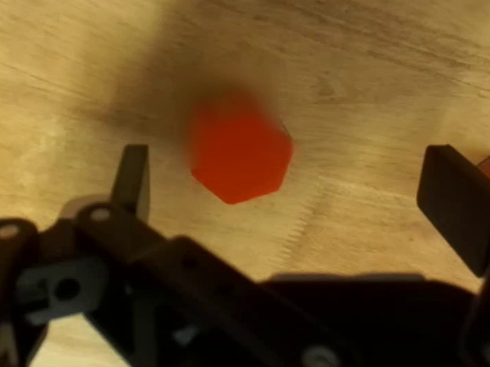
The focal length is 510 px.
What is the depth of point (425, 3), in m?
0.199
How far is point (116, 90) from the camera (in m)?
0.201
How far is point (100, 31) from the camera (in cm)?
19.3
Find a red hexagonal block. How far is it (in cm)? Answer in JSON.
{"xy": [241, 142], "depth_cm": 18.6}
